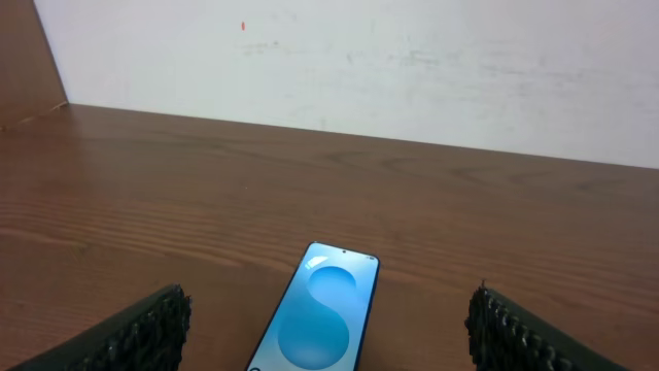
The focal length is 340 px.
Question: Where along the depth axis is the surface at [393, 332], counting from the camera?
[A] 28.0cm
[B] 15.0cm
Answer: [A] 28.0cm

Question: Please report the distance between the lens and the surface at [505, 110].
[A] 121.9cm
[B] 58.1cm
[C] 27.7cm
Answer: [B] 58.1cm

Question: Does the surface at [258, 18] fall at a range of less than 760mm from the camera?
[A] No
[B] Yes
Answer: [B] Yes

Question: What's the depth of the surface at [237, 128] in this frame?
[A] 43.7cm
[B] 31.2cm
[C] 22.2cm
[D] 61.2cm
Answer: [D] 61.2cm

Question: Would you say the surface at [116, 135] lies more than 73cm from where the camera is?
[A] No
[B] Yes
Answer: [A] No

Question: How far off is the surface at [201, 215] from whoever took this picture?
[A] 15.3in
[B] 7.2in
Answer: [A] 15.3in

